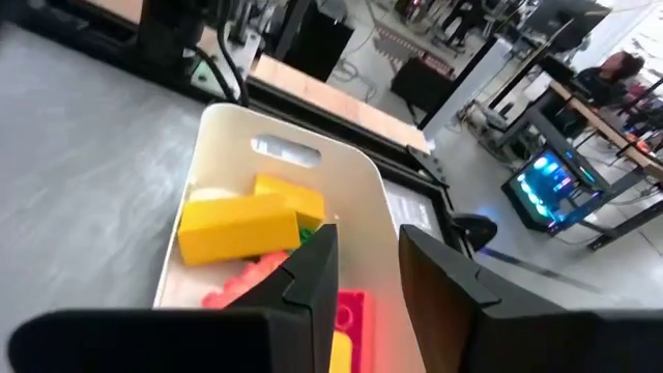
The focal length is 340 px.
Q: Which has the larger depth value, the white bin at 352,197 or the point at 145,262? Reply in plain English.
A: The white bin at 352,197 is more distant.
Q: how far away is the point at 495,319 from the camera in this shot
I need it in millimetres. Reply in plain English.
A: 54 millimetres.
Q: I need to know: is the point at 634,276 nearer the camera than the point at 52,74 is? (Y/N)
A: N
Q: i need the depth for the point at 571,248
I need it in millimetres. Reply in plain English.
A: Around 2765 millimetres.
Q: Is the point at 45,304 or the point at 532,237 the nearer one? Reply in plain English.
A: The point at 45,304 is closest.
